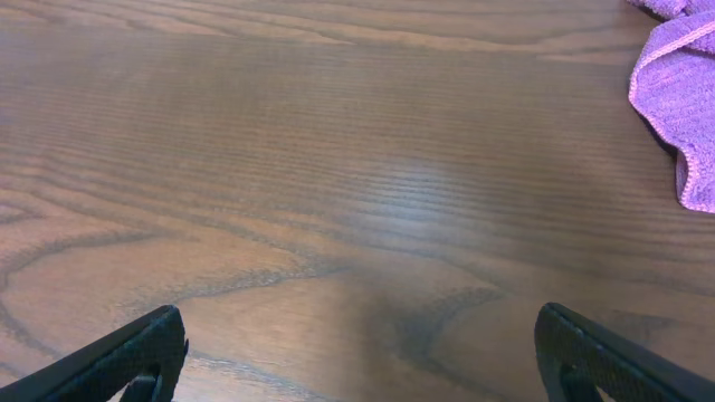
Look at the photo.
1. How far must the fingertips go to be at the purple top cloth at (671,95)? In m, please.
0.258 metres
